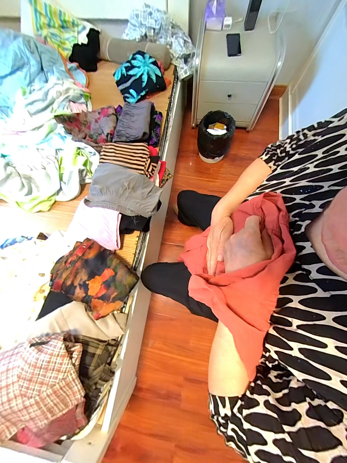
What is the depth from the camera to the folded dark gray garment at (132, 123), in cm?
80.6
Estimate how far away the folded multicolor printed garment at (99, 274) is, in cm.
60.8
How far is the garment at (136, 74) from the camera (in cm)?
92.9
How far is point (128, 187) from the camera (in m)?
0.642
